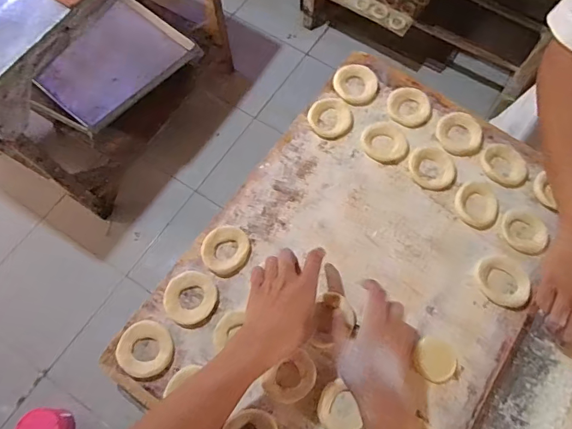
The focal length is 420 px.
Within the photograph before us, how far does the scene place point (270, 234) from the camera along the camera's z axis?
0.60 meters

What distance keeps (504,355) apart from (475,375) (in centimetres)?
4.9

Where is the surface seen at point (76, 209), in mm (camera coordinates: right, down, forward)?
(-816, -20, 1673)

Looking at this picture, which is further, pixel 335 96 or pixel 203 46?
pixel 203 46

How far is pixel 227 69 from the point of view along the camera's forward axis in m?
1.76

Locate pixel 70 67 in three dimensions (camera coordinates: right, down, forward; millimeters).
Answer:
(-791, -537, 1587)

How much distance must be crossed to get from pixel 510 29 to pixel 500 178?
54.58 inches

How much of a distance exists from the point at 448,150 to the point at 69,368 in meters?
1.44

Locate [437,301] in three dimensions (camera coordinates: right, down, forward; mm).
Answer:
(205, 117, 566)

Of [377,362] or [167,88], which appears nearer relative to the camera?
[377,362]

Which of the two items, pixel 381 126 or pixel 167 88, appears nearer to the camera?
pixel 381 126

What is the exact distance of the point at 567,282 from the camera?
50.5 centimetres

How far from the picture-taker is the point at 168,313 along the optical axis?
549mm

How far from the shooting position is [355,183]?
62.8 centimetres

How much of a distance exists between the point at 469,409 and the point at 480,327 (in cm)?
10.4

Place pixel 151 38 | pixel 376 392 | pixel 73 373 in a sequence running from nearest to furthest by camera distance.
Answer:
pixel 376 392
pixel 73 373
pixel 151 38

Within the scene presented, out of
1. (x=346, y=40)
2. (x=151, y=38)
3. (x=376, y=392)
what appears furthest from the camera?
(x=346, y=40)

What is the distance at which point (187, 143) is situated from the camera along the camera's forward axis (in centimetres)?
173.9

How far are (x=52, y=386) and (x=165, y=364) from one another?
117.2 centimetres

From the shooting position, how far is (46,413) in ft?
4.20

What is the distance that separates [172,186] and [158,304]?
1.14m

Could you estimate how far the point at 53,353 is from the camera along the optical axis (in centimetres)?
147.5

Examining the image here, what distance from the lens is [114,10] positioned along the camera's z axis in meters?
1.65
